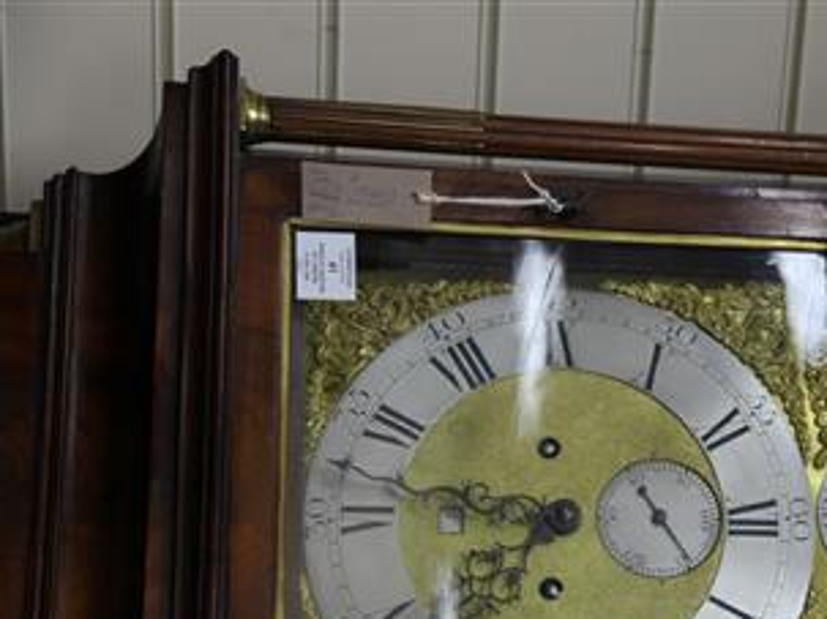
Question: How wide is the subsidiary seconds dial near (659,519), so I know how far to open the claw?
1. 0.07 m
2. 0.04 m
Answer: 1

Question: Tell me how long the white paper tag near (367,194) is, end to end.
1. 0.12 m
2. 0.02 m
3. 0.07 m
4. 0.04 m
Answer: 3

Question: Planning a pinch grasp on the white paper tag near (367,194): how wide is it?
1. 0.06 m
2. 0.02 m
3. 0.03 m
Answer: 3

Question: Report the depth value at the white paper tag near (367,194).
1. 1.60 m
2. 1.02 m
3. 0.65 m
4. 0.42 m
Answer: 1

Question: Using depth, how far is the white paper tag near (367,194) from the brass clock dial near (650,522)?
1. 0.52 m
2. 1.13 m
3. 2.48 m
4. 0.24 m
Answer: 4

